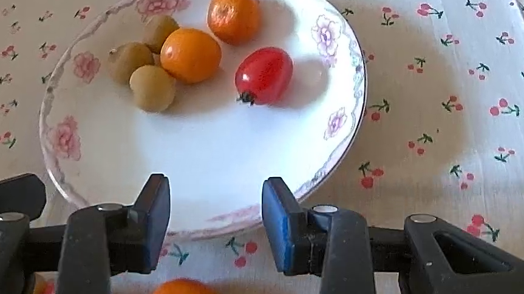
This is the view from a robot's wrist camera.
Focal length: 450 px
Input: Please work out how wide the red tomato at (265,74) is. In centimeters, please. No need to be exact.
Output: 3 cm
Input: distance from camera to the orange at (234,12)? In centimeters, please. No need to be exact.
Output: 27 cm
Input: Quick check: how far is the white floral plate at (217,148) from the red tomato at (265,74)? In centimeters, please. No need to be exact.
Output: 5 cm
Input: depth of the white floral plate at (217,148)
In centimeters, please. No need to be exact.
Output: 25 cm
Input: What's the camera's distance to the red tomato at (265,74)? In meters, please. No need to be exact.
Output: 0.25 m
